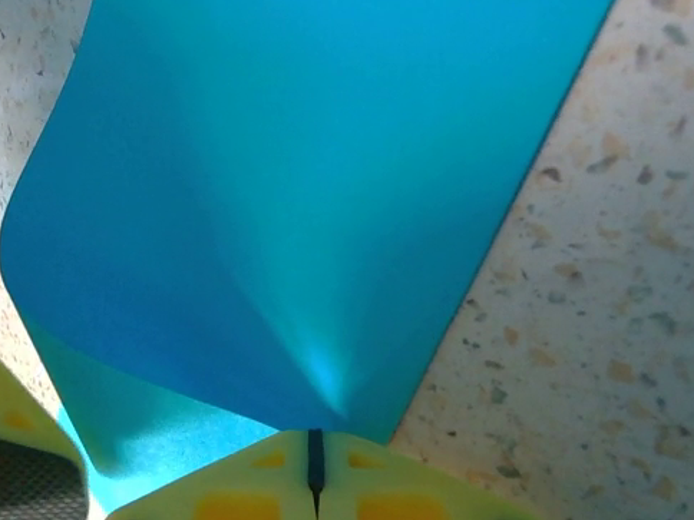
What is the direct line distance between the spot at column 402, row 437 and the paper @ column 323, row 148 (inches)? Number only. 1.9
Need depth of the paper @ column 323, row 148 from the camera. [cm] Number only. 8.6
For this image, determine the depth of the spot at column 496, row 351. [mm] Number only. 78
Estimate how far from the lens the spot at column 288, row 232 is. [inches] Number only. 3.7
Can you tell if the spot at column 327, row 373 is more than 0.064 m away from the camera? Yes.
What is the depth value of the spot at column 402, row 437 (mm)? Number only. 92
